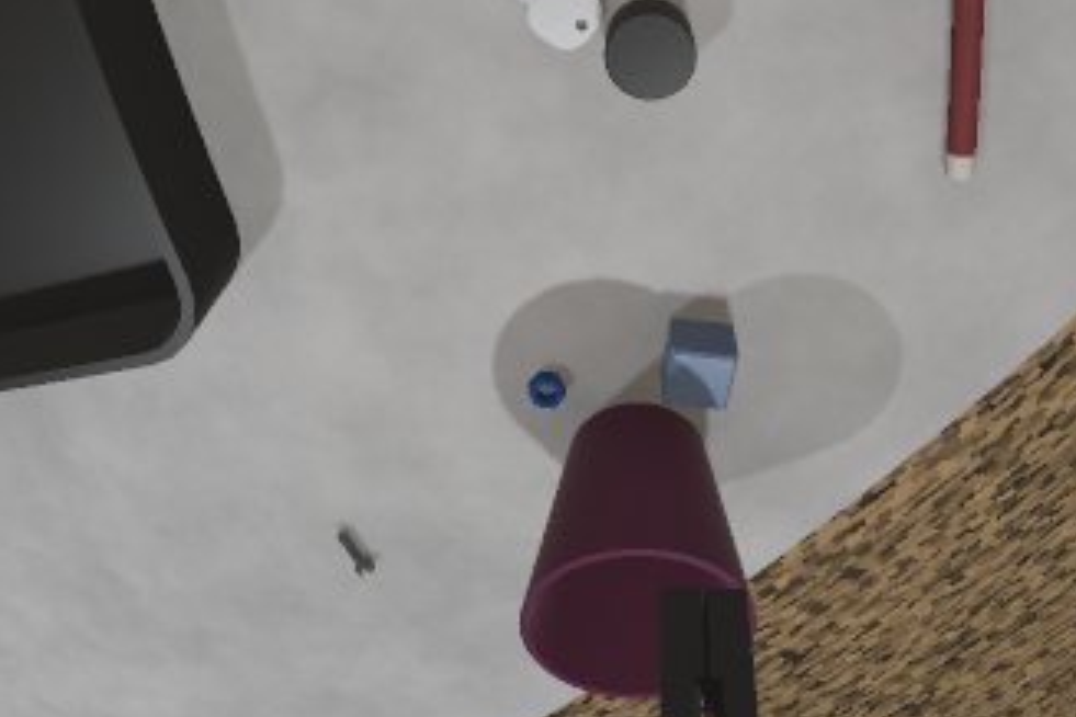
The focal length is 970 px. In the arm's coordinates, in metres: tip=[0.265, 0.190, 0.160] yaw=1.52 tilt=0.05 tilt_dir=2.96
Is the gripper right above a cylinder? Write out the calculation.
Cylinder: pixel (649, 47)
Where the gripper would land: (662, 123)
Offset right in the image: about -0.005 m
Offset up in the image: about 0.033 m
Image right, in the arm's axes = (cos(yaw), sin(yaw)) = (cos(1.52), sin(1.52)) = (0.051, 0.999)
Image up, in the arm's axes = (-sin(yaw), cos(yaw)) = (-0.999, 0.051)
Move = offset right * image right + offset up * image up = -0.005 * (0.051, 0.999) + 0.033 * (-0.999, 0.051) = (-0.033, -0.003) m
New position = tip + move = (0.265, 0.190) + (-0.033, -0.003) = (0.232, 0.187) m
Length of the move = sqrt((-0.033)^2 + (-0.003)^2) = 0.033 m
Lined up (within 0.02 m)? 0.033 >= 0.02, so no
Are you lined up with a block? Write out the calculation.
Block: pixel (699, 363)
Where the gripper would land: (662, 123)
Offset right in the image: about 0.014 m
Offset up in the image: about -0.081 m
Image right, in the arm's axes = (cos(yaw), sin(yaw)) = (cos(1.52), sin(1.52)) = (0.051, 0.999)
Image up, in the arm's axes = (-sin(yaw), cos(yaw)) = (-0.999, 0.051)
Move = offset right * image right + offset up * image up = 0.014 * (0.051, 0.999) + (-0.081) * (-0.999, 0.051) = (0.082, 0.010) m
New position = tip + move = (0.265, 0.190) + (0.082, 0.010) = (0.347, 0.200) m
Length of the move = sqrt(0.082^2 + 0.010^2) = 0.083 m
Lined up (within 0.02 m)? 0.083 >= 0.02, so no
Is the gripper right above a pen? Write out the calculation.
Pen: pixel (965, 54)
Where the gripper would land: (662, 123)
Offset right in the image: about 0.101 m
Offset up in the image: about 0.030 m
Image right, in the arm's axes = (cos(yaw), sin(yaw)) = (cos(1.52), sin(1.52)) = (0.051, 0.999)
Image up, in the arm's axes = (-sin(yaw), cos(yaw)) = (-0.999, 0.051)
Move = offset right * image right + offset up * image up = 0.101 * (0.051, 0.999) + 0.030 * (-0.999, 0.051) = (-0.025, 0.102) m
New position = tip + move = (0.265, 0.190) + (-0.025, 0.102) = (0.240, 0.292) m
Length of the move = sqrt((-0.025)^2 + 0.102^2) = 0.105 m
Lined up (within 0.02 m)? 0.105 >= 0.02, so no
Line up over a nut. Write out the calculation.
Nut: pixel (541, 396)
Where the gripper would land: (662, 123)
Offset right in the image: about -0.045 m
Offset up in the image: about -0.111 m
Image right, in the arm's axes = (cos(yaw), sin(yaw)) = (cos(1.52), sin(1.52)) = (0.051, 0.999)
Image up, in the arm's axes = (-sin(yaw), cos(yaw)) = (-0.999, 0.051)
Move = offset right * image right + offset up * image up = -0.045 * (0.051, 0.999) + (-0.111) * (-0.999, 0.051) = (0.109, -0.051) m
New position = tip + move = (0.265, 0.190) + (0.109, -0.051) = (0.374, 0.139) m
Length of the move = sqrt(0.109^2 + (-0.051)^2) = 0.120 m
Already lined up (within 0.02 m)? 0.120 >= 0.02, so no
